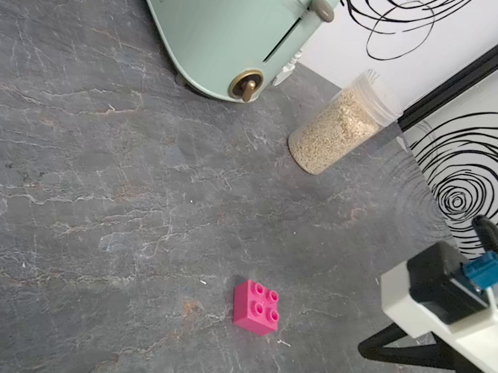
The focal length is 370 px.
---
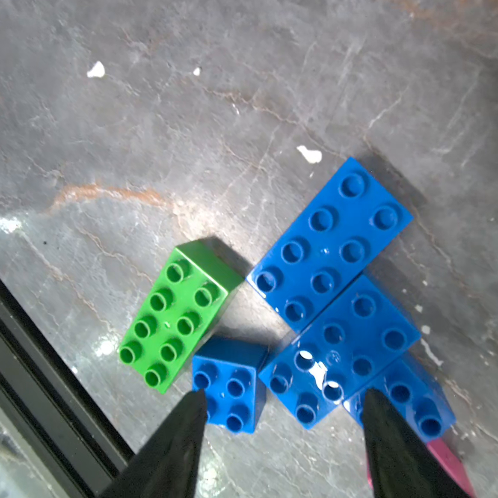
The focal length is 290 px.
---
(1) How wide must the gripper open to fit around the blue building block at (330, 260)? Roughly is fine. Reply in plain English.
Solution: Looks like 31 mm.
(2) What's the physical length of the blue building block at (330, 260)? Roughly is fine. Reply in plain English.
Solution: Roughly 64 mm at its longest.
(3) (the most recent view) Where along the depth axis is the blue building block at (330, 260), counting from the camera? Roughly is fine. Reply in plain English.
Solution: Looks like 113 mm.
